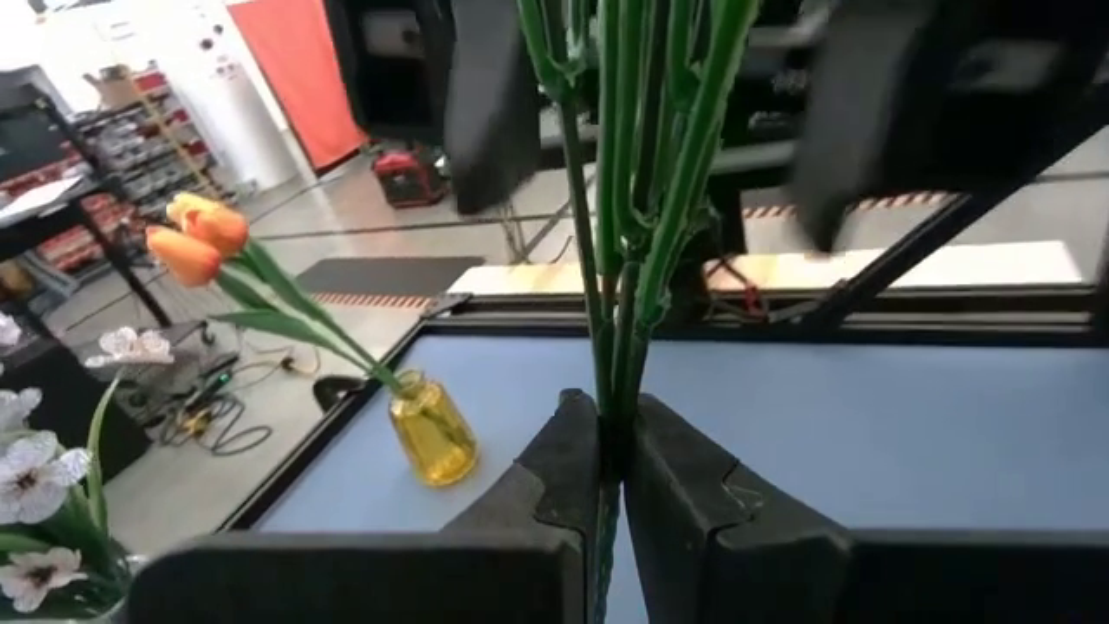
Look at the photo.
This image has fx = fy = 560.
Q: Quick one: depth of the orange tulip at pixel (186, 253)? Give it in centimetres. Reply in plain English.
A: Around 35.8cm.
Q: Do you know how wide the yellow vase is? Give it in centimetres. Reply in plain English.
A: Approximately 5.8cm.
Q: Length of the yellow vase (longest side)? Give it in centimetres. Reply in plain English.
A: I'd say 11.4cm.
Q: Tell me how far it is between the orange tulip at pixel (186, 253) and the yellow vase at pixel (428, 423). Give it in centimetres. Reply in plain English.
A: Best guess: 23.8cm.
